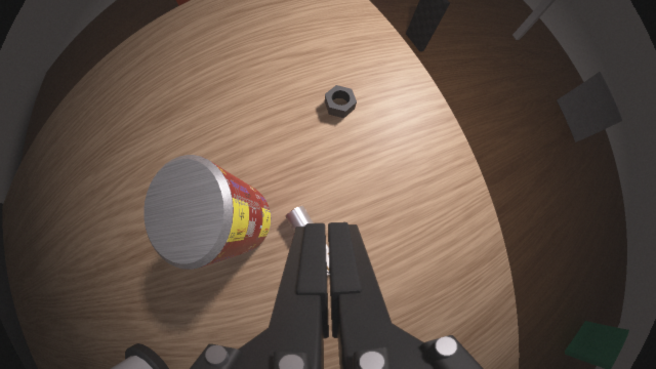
Looking through the camera, the spot at (246, 53) is about 10in away.
Relative to the camera, the can located at (203, 213) sits at a depth of 4in.
The actual distance between the nut located at (343, 95) and the spot at (246, 53) is close to 6in.
The depth of the spot at (493, 136) is 43in.
The 3D distance between the can located at (203, 213) and the spot at (343, 194) comes to 6in.
The camera's distance to the spot at (343, 194) comes out to 9in.
From the lens, the nut located at (343, 95) is about 10in away.
